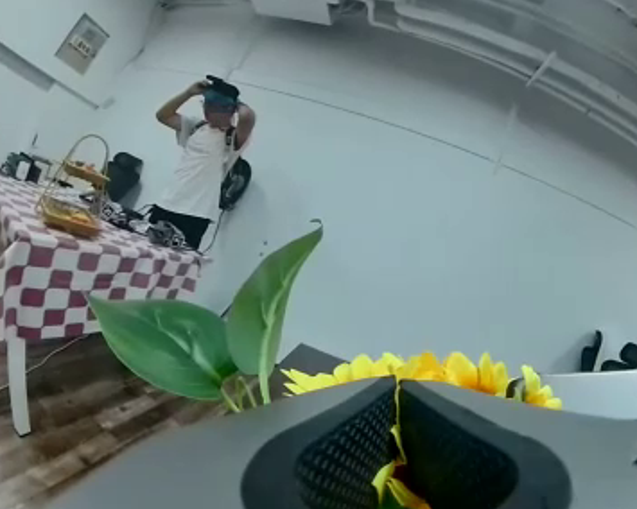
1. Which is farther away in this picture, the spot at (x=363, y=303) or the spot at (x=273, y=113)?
The spot at (x=273, y=113)
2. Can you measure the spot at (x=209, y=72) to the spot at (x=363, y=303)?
2.63 meters
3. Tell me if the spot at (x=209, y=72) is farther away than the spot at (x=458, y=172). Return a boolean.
True
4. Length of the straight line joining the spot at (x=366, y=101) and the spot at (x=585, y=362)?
2.61 meters
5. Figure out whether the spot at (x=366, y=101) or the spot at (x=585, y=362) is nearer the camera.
The spot at (x=585, y=362)
